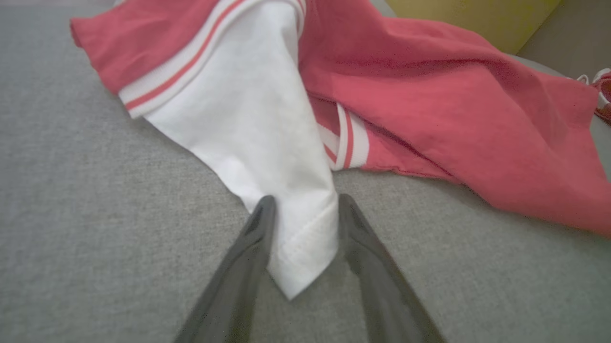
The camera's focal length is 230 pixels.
Need to know if point [258, 184] is further from the camera than point [485, 136].
[1] Yes
[2] No
2
Measure point [258, 184] to point [453, 121], straight line.
[1] 4.5 in
[2] 2.5 in
[3] 8.1 in
[4] 1.4 in
1
Need depth of point [334, 271] from the camera.
[1] 3.9 in
[2] 2.5 in
[3] 1.0 in
[4] 1.6 in
1
Between point [435, 85] and point [334, 271], what's the distance?
[1] 4.9 in
[2] 10.6 in
[3] 7.2 in
1
